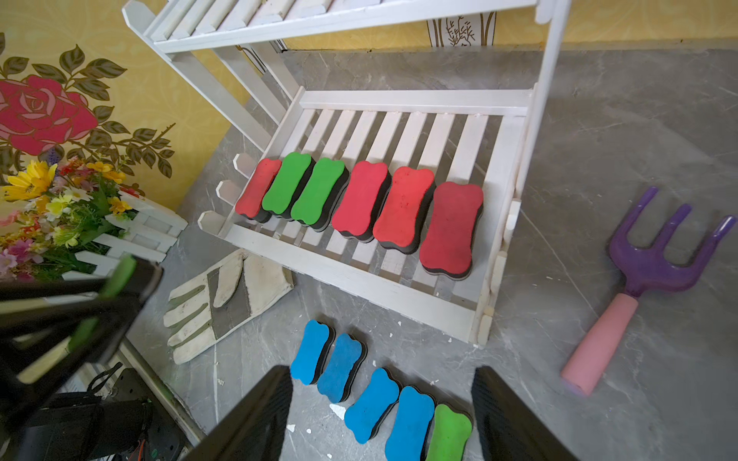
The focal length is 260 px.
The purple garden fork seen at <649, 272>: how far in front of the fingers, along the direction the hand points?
15.8 cm.

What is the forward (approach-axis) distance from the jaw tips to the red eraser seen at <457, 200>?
13.5 cm more.

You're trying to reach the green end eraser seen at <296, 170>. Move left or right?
For the green end eraser seen at <296, 170>, it's left.

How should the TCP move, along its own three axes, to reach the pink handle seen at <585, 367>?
The TCP reaches the pink handle seen at <585, 367> after a tool-frame translation of 19.5 cm to the right, 12.8 cm down and 10.5 cm forward.

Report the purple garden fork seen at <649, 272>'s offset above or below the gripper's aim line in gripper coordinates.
The up/down move of the end effector in its own frame that lines it up with the purple garden fork seen at <649, 272> is 6.4 cm down.

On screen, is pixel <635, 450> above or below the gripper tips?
In the image, pixel <635, 450> is below the gripper tips.

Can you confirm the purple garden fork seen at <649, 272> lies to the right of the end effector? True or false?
true

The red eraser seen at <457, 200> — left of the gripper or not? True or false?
false

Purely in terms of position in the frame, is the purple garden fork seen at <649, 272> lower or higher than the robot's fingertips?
In the frame, the purple garden fork seen at <649, 272> appears higher than the robot's fingertips.

